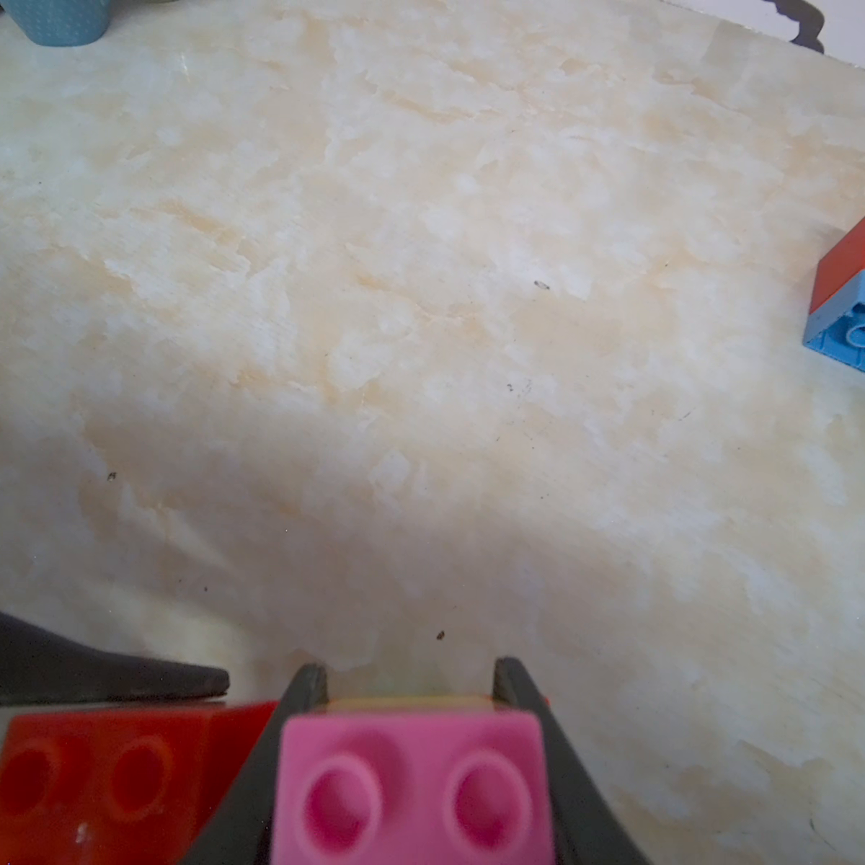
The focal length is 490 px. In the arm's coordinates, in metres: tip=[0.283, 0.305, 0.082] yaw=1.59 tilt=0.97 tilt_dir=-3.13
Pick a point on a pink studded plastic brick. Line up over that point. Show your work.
Pink studded plastic brick: pixel (412, 788)
Where the gripper would land: (414, 692)
Offset right in the image ~ -0.001 m
Offset up in the image ~ -0.009 m
Image right, in the arm's axes = (cos(yaw), sin(yaw)) = (cos(1.59), sin(1.59)) = (-0.019, 1.000)
Image up, in the arm's axes = (-sin(yaw), cos(yaw)) = (-1.000, -0.019)
Move = offset right * image right + offset up * image up = -0.001 * (-0.019, 1.000) + (-0.009) * (-1.000, -0.019) = (0.009, -0.001) m
Target = tip + move = (0.283, 0.305) + (0.009, -0.001) = (0.292, 0.304) m
Distance to move = sqrt(0.009**2 + (-0.001)**2) = 0.009 m
Lined up to begin with (within 0.02 m)? 0.009 < 0.02, so yes
